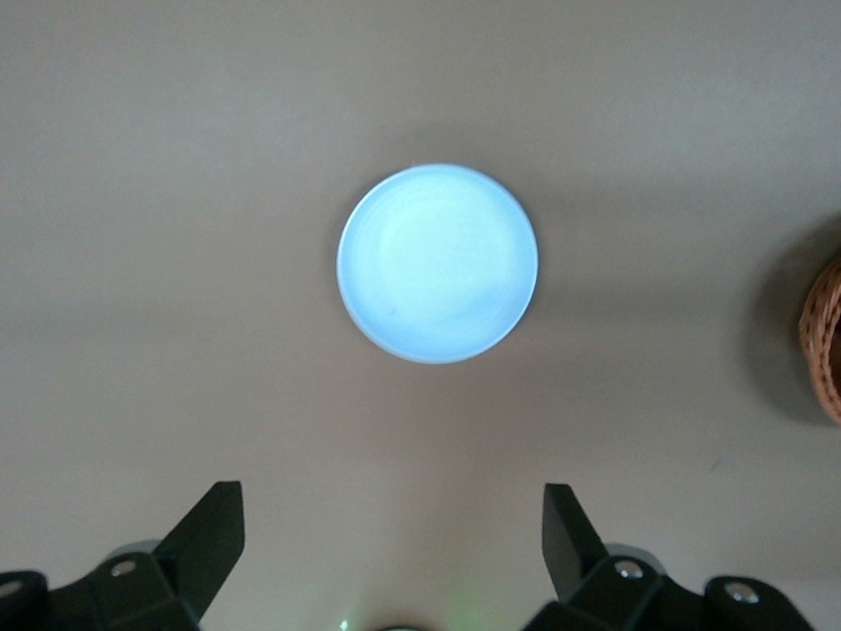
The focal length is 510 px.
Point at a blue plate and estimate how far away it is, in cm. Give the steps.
Location: (439, 262)
Edge pixels: (337, 264), (538, 264)
Size in the image = 538 - 337 = 201 px
Real size: about 20.1 cm
Depth = focal length * real size / size in the image = 510 * 20.1 / 201 = 51.0 cm
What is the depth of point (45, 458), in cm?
61.2
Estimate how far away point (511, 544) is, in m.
0.64
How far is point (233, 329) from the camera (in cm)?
55.9
